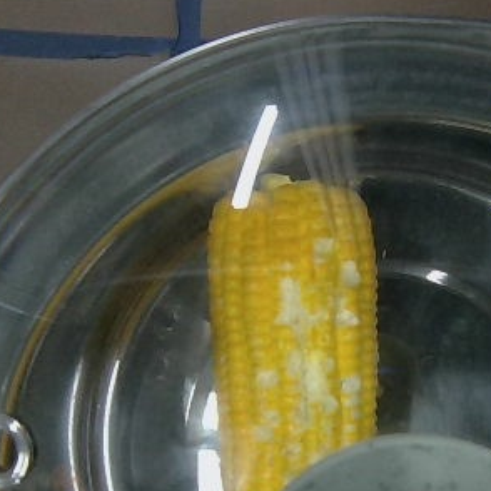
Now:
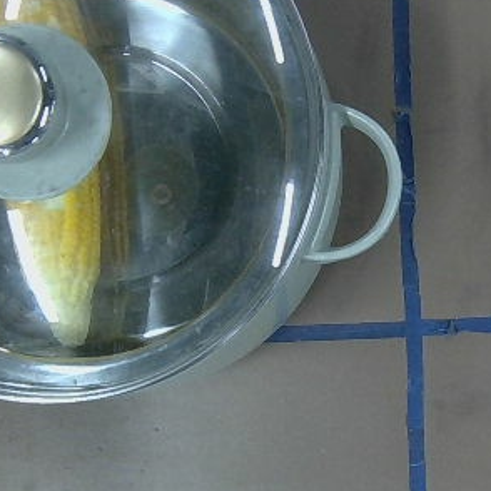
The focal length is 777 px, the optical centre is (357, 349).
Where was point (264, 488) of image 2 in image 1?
out of view
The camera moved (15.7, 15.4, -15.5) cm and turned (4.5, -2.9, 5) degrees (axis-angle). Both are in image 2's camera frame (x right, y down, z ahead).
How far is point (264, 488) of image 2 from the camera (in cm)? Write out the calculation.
Same point in image 1: out of view, so can't triangulate
Estimated depth: about 48.0 cm
